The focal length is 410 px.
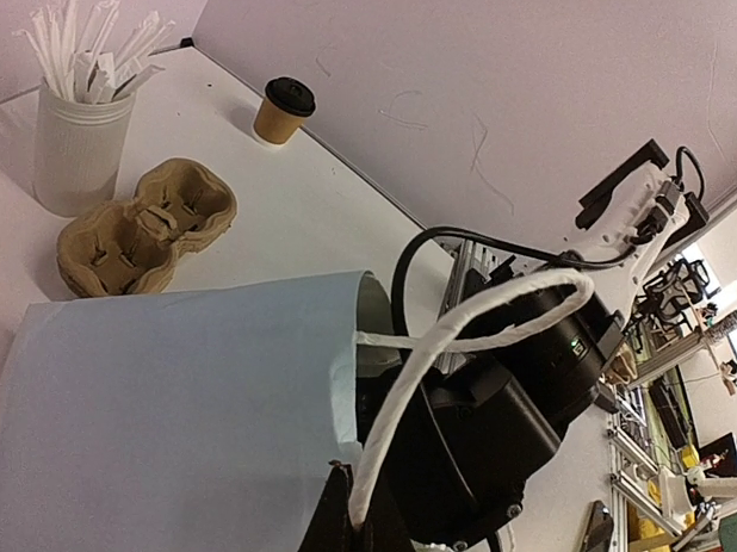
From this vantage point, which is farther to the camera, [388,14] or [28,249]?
[388,14]

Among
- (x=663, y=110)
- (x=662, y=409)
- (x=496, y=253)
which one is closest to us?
(x=663, y=110)

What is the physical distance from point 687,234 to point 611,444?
0.705 meters

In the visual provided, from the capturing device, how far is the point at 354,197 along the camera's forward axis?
70.7cm

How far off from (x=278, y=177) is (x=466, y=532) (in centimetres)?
57.7

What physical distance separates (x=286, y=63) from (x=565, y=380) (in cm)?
75.2

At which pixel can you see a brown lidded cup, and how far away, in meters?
(284, 110), 0.581 meters

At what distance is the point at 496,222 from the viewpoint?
0.791m

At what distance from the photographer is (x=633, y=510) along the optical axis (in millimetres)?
686

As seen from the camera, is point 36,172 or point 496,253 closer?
point 36,172

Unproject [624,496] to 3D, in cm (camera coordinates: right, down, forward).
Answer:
(57.2, 49.0, 68.6)

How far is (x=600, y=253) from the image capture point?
0.233 metres

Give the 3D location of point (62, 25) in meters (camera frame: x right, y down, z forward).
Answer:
(-0.280, -0.230, 0.247)

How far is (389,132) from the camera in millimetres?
745

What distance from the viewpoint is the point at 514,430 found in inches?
5.17

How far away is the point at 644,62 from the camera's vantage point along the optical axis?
0.525 m

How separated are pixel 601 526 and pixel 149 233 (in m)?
0.863

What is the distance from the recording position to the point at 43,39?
22.6cm
